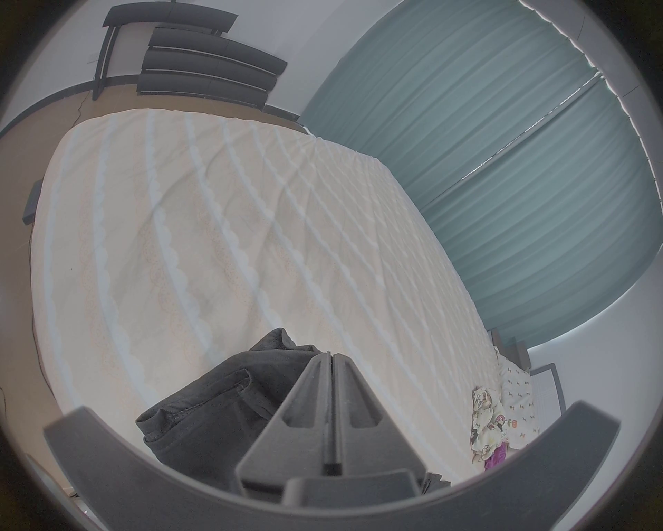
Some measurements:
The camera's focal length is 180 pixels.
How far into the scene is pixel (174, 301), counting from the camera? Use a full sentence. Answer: The camera is separated from pixel (174, 301) by 142 millimeters.
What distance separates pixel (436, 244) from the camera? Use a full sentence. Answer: The camera sees pixel (436, 244) at a depth of 945 millimeters.
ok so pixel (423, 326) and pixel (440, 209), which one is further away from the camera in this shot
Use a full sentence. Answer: Given pixel (423, 326) and pixel (440, 209), the farther one from the lens is pixel (440, 209).
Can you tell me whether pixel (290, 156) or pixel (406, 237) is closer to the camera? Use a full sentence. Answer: Checking pixel (290, 156) against pixel (406, 237), the one with less depth is pixel (290, 156).
